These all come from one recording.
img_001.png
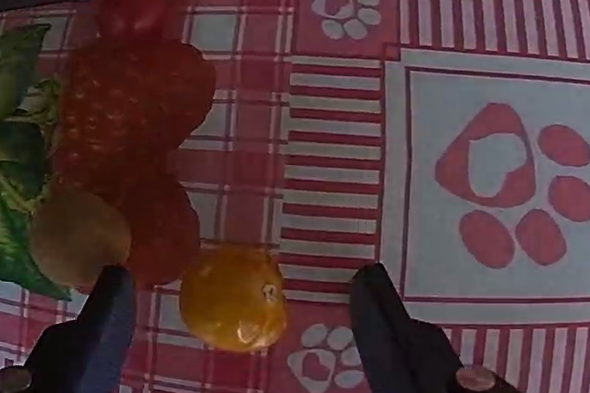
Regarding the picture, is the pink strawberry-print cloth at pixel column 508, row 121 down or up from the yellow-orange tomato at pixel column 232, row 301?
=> up
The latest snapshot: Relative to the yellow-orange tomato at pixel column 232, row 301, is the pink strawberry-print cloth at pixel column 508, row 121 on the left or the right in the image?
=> right
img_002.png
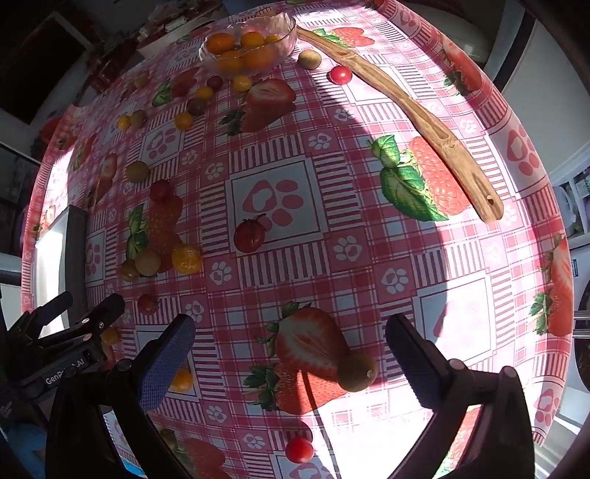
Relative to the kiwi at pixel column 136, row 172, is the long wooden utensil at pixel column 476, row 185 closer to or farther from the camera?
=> closer
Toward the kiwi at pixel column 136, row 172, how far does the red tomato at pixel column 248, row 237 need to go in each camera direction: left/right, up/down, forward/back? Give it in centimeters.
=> left 14; up 8; forward 4
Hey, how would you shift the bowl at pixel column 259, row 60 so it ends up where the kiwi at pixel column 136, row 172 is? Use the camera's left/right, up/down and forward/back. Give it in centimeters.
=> left 13; down 12; forward 2
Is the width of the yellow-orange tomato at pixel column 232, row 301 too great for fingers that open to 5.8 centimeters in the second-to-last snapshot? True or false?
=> False
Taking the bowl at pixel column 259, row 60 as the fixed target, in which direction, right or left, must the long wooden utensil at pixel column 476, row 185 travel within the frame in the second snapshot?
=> left
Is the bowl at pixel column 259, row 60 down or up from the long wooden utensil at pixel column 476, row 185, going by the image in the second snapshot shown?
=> up
